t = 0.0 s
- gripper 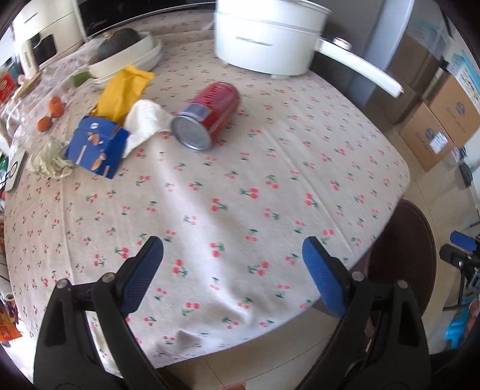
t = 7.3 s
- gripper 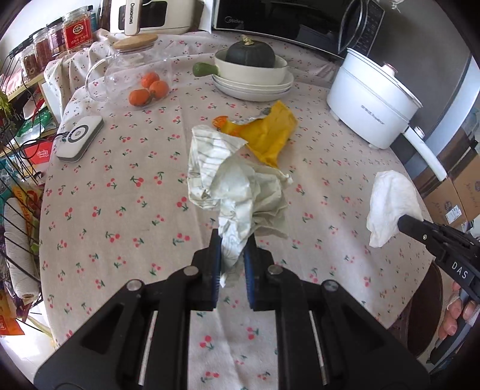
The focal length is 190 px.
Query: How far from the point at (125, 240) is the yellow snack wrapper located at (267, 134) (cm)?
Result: 21.0cm
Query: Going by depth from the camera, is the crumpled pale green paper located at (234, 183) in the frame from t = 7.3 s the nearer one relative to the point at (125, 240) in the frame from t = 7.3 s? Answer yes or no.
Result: Yes
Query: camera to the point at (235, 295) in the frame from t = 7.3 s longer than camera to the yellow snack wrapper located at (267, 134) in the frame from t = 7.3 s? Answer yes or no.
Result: No
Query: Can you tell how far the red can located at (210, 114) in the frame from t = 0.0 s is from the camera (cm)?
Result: 17.3cm
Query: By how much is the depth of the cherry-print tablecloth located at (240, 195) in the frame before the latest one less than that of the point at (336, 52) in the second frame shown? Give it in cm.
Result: 15.3cm
